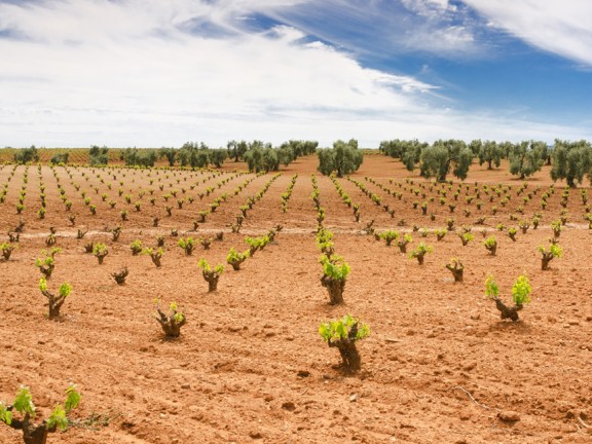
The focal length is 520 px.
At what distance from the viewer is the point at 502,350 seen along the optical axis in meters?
10.1

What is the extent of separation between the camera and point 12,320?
13.7 m

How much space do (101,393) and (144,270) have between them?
46.0 feet

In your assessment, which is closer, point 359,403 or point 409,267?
point 359,403

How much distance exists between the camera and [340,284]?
47.3 feet

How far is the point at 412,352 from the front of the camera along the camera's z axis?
1037 cm

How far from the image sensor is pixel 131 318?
548 inches

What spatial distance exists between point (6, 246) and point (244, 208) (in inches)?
870

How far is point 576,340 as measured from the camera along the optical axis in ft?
34.5

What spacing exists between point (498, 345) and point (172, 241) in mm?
27157

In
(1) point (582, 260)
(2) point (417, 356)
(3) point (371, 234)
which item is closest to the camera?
(2) point (417, 356)

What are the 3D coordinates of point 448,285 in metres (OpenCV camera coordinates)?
(5.03, 2.08, 16.72)

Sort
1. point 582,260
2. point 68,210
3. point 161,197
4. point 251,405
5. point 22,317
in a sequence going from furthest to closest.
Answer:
point 161,197 > point 68,210 > point 582,260 > point 22,317 > point 251,405

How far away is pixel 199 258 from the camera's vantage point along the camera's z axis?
26592 mm

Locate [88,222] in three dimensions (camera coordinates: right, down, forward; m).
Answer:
(-16.24, 0.04, 41.84)

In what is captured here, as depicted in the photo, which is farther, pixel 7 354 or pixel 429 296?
pixel 429 296

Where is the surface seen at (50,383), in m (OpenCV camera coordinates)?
(-4.25, 2.82, 9.28)

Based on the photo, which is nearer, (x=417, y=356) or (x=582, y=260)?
(x=417, y=356)

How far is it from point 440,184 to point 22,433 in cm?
7252

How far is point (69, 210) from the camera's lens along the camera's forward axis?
46.5 meters

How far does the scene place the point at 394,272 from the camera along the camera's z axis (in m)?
19.6

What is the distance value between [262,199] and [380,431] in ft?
163

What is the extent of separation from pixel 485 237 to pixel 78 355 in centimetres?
2514
